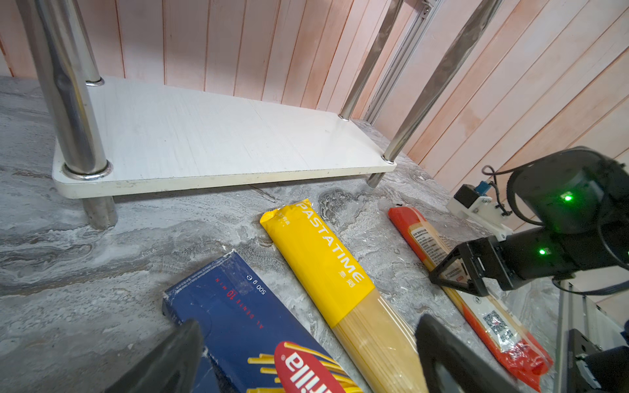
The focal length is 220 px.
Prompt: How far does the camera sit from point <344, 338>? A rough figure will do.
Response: 0.23 m.

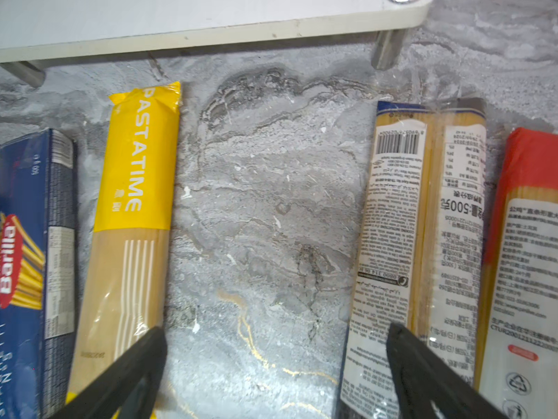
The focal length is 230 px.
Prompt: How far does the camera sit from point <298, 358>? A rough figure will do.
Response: 0.20 m.

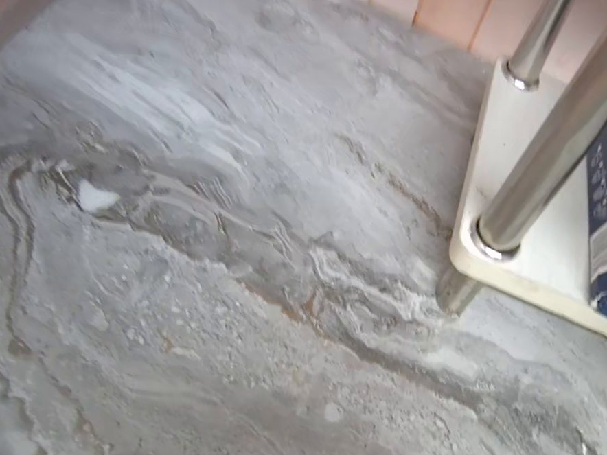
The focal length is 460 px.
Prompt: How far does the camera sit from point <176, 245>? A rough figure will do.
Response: 0.29 m.

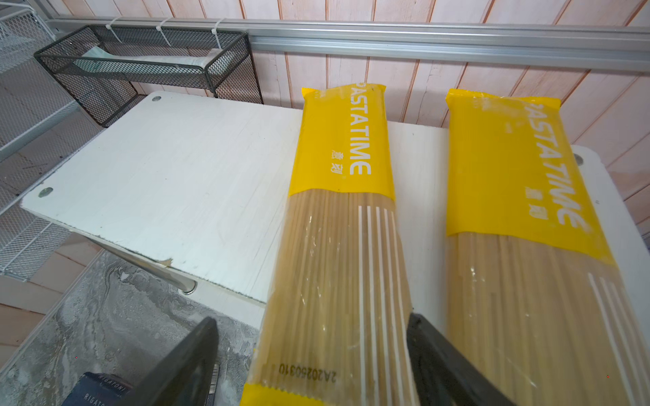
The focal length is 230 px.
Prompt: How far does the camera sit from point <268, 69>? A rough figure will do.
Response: 0.43 m.

